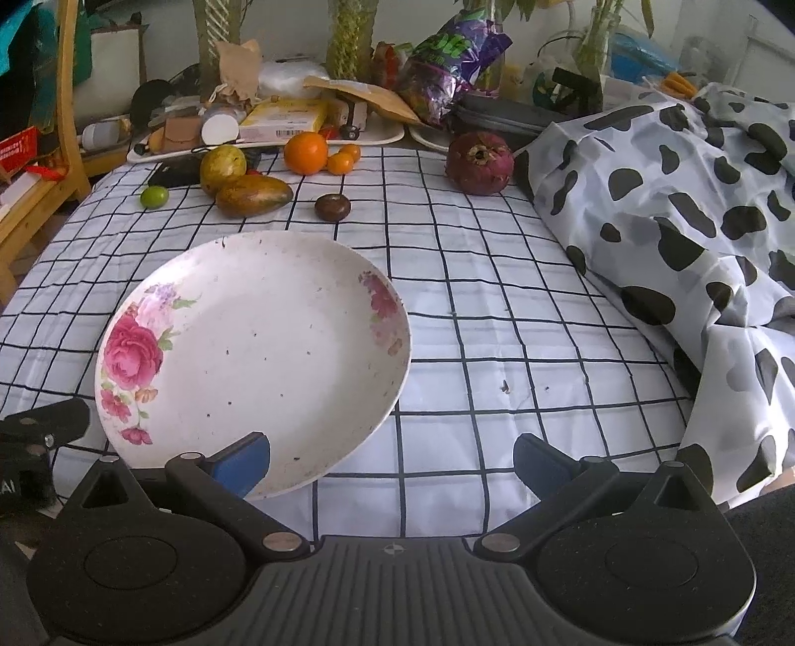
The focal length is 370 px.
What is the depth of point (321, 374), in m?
0.226
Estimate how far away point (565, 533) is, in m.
0.055
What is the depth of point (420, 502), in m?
0.188
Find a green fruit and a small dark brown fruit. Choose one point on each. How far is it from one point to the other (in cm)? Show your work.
Green fruit: at (155, 196), depth: about 33.0 cm
Small dark brown fruit: at (332, 207), depth: about 32.8 cm
Gap across the image: about 21.3 cm
Depth gap = 33.0 - 32.8 = 0.2 cm
Distance = sqrt(gap across the image^2 + depth gap^2) = sqrt(21.3^2 + 0.2^2) = 21.3 cm
